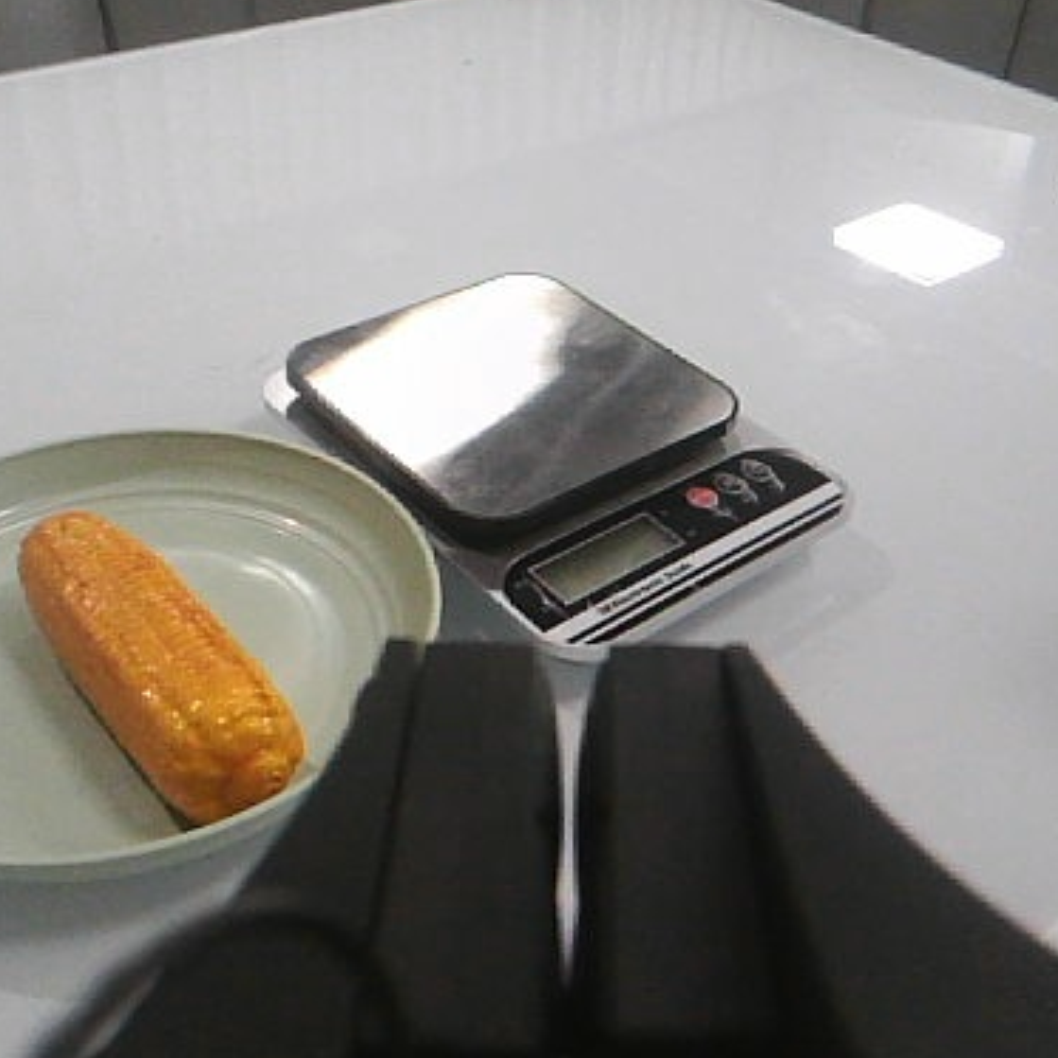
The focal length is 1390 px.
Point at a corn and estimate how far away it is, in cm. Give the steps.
Pixel: (197, 716)
Opposite edges: (94, 706), (213, 615)
Size in pixels = sqrt((213 - 94)^2 + (706 - 615)^2) = 150 px
Actual size: about 4.1 cm
Distance from the camera = focal length * actual size / size in pixels = 1390 * 4.1 / 150 = 38.0 cm
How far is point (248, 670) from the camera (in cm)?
39.2
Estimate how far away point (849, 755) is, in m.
0.44
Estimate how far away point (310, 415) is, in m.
0.55
